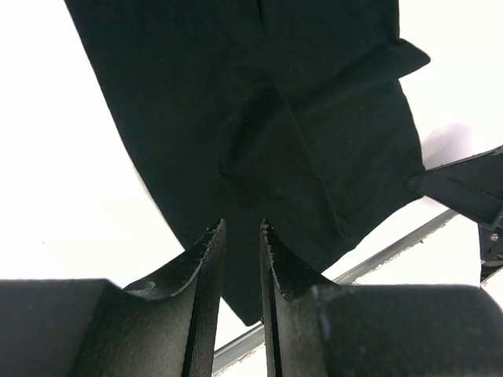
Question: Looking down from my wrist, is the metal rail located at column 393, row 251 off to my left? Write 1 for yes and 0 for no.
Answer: 0

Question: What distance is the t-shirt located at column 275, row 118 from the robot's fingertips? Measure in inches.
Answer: Around 5.1in.

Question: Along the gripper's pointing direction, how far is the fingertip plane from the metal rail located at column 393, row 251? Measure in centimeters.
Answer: Around 8.9cm.

